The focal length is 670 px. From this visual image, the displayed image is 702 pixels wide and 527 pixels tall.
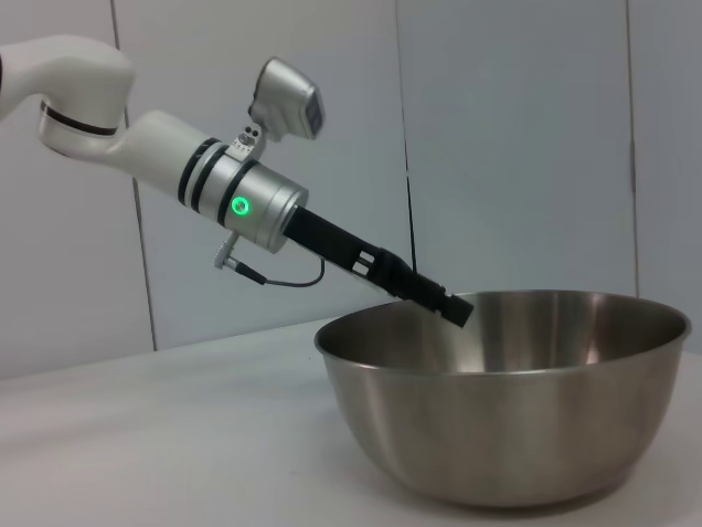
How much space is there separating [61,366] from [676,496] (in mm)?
677

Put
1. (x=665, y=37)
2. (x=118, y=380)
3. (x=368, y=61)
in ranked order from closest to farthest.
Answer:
1. (x=665, y=37)
2. (x=118, y=380)
3. (x=368, y=61)

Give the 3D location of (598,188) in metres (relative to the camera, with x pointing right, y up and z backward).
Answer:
(0.256, 0.078, -0.692)

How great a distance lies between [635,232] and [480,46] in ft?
0.877

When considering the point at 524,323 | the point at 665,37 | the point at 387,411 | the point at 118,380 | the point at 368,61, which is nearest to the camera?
the point at 387,411

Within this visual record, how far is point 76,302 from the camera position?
0.802m

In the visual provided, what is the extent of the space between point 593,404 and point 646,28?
43.4cm

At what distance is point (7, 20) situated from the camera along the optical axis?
2.455ft

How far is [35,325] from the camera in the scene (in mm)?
790

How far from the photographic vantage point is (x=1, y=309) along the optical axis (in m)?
0.775

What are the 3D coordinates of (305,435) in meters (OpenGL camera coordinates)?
(-0.037, -0.138, -0.536)

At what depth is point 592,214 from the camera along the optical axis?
0.705 m

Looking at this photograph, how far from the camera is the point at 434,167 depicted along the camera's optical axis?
2.834 feet

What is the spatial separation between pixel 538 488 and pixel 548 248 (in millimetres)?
433

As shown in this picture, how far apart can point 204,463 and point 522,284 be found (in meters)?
0.452

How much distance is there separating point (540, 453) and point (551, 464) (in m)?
0.010

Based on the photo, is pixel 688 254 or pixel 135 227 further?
pixel 135 227

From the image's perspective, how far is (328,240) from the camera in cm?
50.9

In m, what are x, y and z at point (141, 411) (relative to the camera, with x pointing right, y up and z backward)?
(-0.196, -0.139, -0.633)

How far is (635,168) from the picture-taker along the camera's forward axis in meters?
0.663

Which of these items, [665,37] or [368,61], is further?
[368,61]

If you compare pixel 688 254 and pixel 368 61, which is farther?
pixel 368 61

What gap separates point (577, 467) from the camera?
1.186 ft
